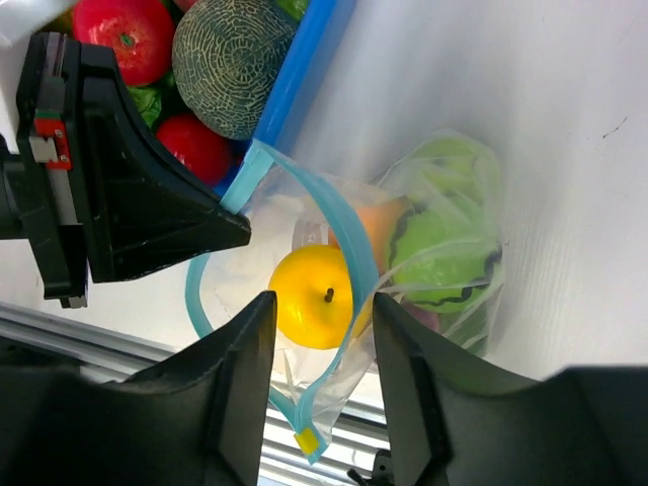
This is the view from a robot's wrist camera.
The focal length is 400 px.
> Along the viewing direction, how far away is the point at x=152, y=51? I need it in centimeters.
32.1 cm.
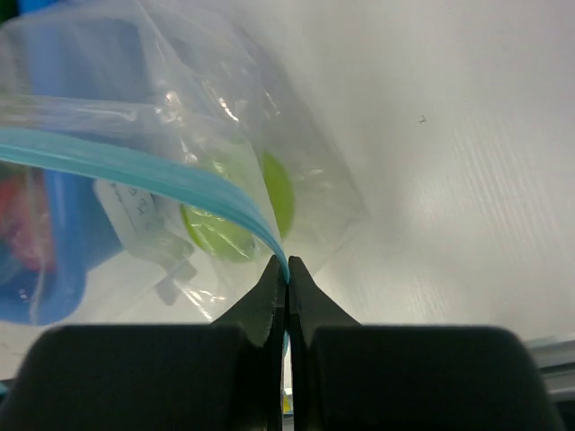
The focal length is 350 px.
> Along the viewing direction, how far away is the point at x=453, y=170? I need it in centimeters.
26.4 cm.
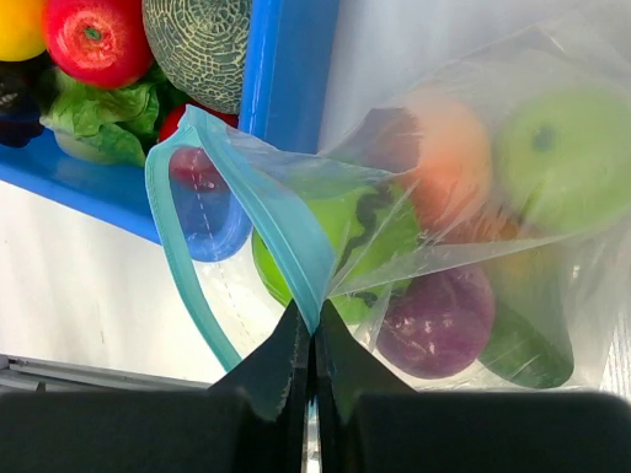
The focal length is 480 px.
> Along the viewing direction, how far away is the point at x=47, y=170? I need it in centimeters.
42.1 cm.
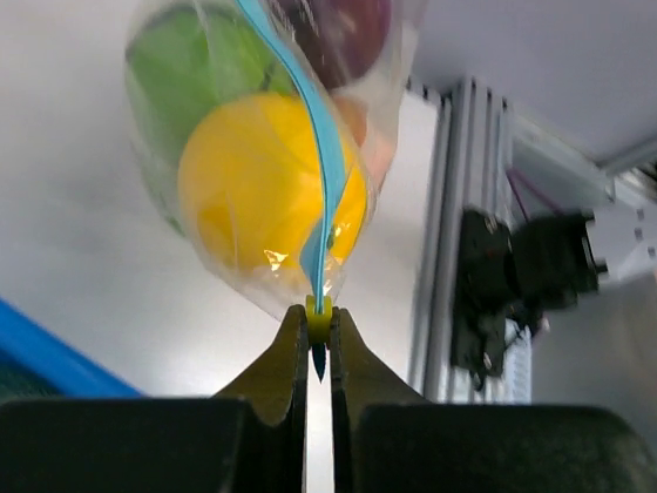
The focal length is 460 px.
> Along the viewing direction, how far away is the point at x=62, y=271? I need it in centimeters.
35.1 cm.
